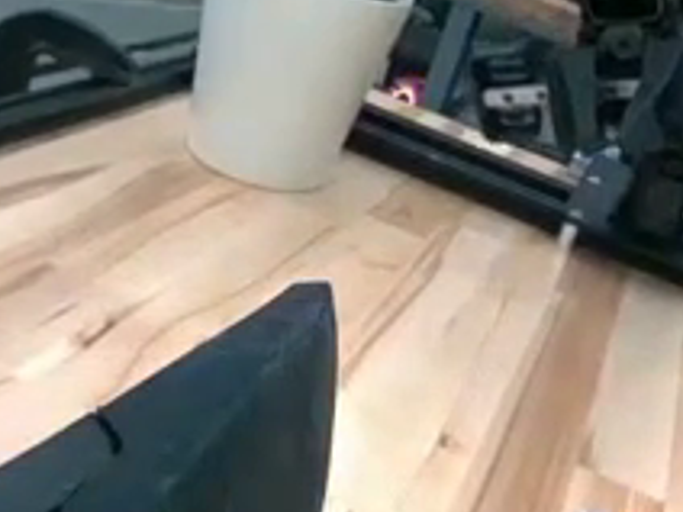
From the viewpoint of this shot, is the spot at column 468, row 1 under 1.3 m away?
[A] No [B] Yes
A

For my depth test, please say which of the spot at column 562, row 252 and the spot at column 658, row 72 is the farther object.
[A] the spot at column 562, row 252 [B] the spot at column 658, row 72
A

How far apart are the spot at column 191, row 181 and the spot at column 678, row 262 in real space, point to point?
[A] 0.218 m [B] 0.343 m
B

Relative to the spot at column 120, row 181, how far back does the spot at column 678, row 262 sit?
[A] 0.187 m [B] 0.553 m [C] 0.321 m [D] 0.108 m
D

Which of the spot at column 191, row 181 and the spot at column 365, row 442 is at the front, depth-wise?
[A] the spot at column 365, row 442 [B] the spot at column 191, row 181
A

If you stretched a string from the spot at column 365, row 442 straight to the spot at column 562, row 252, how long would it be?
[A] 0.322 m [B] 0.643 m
A

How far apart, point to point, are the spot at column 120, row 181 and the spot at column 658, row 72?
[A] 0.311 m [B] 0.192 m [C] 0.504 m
A

